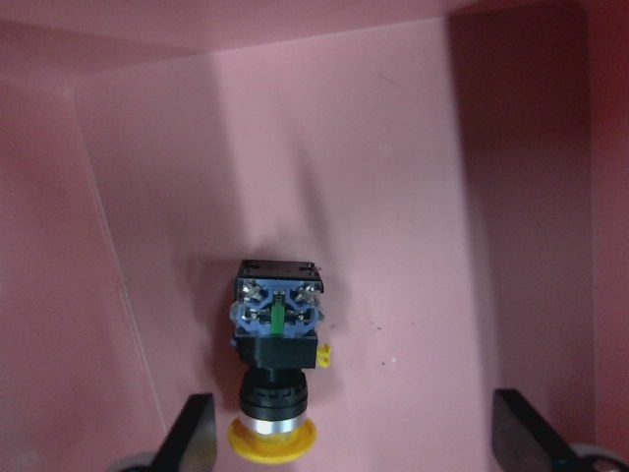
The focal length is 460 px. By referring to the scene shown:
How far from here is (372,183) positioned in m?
0.202

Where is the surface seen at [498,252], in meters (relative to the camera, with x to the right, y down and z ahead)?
(0.086, 0.007, 0.215)

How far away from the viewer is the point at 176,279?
202 mm

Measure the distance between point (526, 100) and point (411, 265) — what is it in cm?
8.8

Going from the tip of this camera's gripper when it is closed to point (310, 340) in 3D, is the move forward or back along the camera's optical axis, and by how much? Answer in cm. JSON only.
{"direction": "forward", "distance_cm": 2.3}

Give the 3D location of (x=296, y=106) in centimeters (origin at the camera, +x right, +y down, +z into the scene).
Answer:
(-0.8, -5.5, 19.1)

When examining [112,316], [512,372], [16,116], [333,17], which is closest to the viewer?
[16,116]

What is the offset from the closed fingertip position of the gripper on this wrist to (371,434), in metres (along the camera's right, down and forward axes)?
(0.016, 0.042, 0.070)

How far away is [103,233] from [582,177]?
0.214 m

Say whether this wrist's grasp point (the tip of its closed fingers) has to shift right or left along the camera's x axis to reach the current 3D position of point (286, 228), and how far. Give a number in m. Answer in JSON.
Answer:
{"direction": "left", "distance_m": 0.025}

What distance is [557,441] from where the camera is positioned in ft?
0.370

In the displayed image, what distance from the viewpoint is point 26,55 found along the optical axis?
0.141m

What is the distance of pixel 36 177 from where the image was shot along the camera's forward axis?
0.493 ft

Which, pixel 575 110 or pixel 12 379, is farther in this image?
pixel 575 110

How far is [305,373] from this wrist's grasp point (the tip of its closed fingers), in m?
0.062

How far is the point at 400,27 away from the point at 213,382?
6.98 inches

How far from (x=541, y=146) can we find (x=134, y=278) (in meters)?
0.190

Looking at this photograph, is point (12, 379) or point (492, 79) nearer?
point (12, 379)

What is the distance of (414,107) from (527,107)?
0.051 metres

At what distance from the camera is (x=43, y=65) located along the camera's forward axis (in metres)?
0.153

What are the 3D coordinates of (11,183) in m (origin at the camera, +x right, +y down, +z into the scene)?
(-0.092, -0.016, 0.137)

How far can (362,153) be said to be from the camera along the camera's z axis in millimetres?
198

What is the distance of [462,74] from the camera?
19.4cm

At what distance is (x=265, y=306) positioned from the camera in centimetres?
18.2

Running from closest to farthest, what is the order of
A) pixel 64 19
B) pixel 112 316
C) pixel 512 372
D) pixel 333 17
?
pixel 64 19 < pixel 333 17 < pixel 112 316 < pixel 512 372

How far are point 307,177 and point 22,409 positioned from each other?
5.08 inches

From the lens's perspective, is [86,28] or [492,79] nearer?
[86,28]
